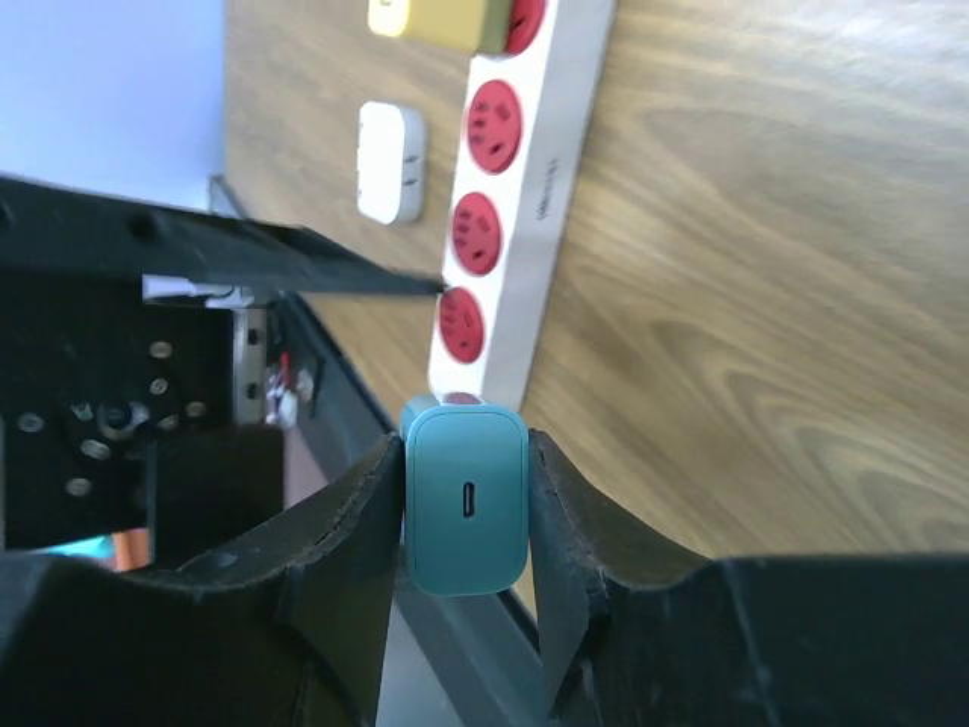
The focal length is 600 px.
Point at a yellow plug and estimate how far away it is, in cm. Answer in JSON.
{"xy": [473, 26], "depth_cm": 21.0}
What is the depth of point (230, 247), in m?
0.162
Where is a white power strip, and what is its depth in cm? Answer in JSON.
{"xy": [512, 177], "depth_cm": 23.8}
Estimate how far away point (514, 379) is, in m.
0.290
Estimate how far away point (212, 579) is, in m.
0.064
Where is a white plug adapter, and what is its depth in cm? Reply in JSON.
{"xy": [391, 147], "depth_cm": 33.9}
